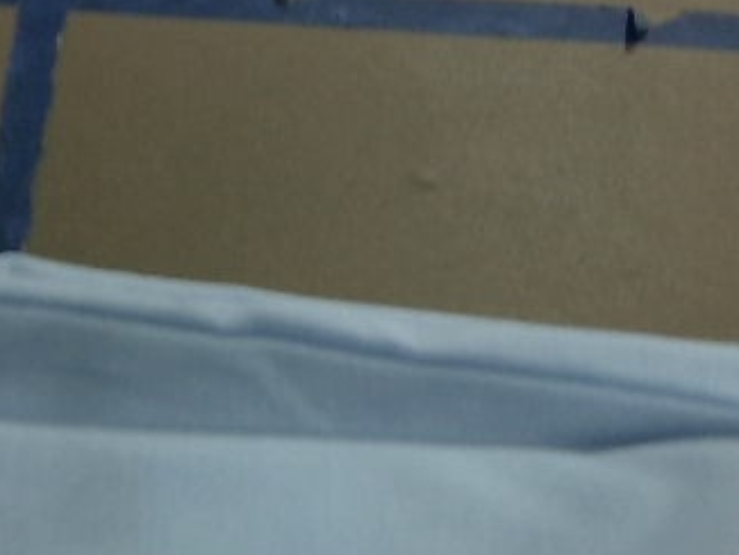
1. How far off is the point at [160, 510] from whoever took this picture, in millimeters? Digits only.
164
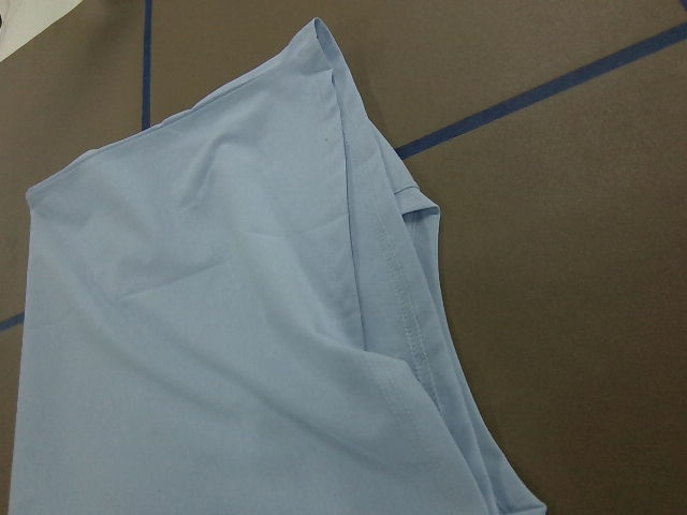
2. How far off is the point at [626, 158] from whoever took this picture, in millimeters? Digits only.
255
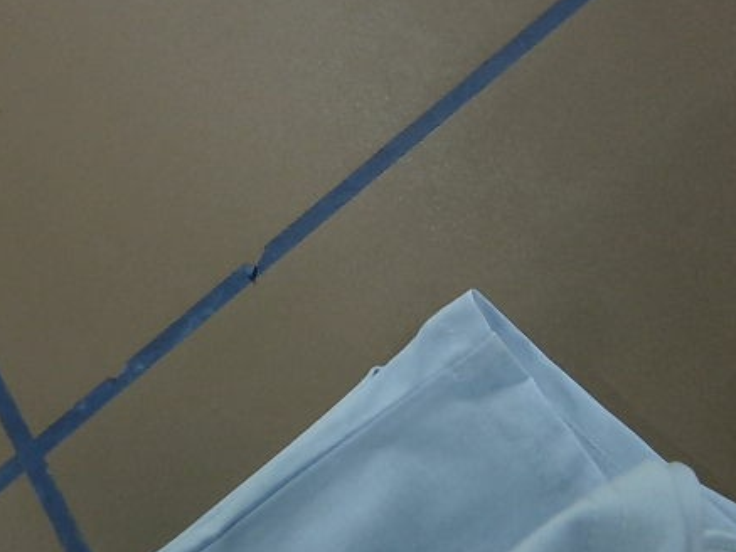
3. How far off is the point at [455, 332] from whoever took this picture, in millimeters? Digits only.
302
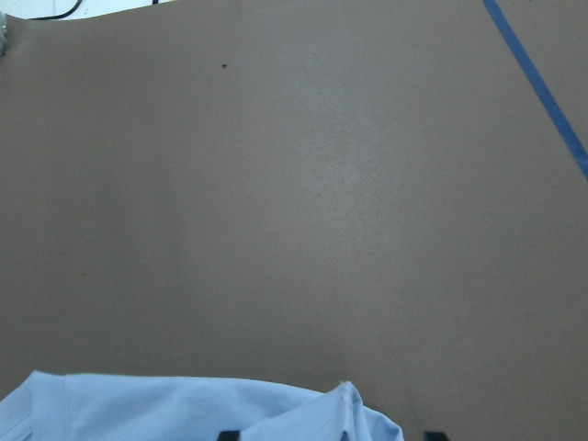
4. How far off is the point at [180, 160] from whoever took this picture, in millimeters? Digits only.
286
